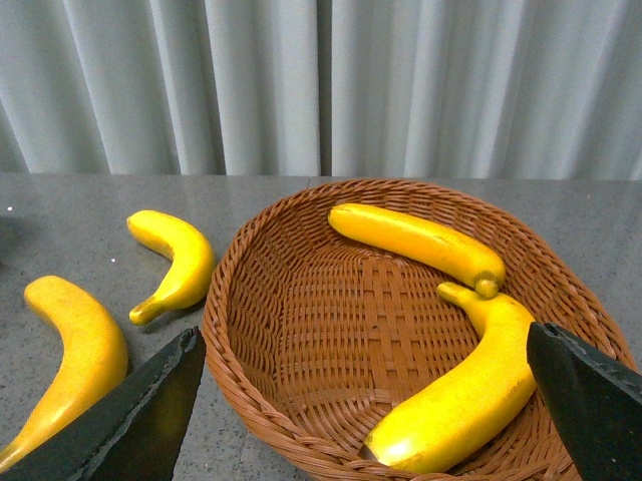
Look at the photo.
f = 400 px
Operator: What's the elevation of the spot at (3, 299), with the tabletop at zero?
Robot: 0.000 metres.
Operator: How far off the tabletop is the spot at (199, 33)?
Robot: 0.201 metres.
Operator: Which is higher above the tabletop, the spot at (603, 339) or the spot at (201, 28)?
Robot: The spot at (201, 28).
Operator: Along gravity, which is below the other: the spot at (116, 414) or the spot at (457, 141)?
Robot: The spot at (457, 141).
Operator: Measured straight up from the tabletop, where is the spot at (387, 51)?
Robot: 0.179 metres.
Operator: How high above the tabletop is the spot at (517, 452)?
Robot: 0.024 metres.
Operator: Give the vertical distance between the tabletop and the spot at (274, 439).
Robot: 0.067 metres.
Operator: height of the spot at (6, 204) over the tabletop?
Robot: 0.000 metres.
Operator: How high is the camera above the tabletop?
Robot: 0.232 metres.
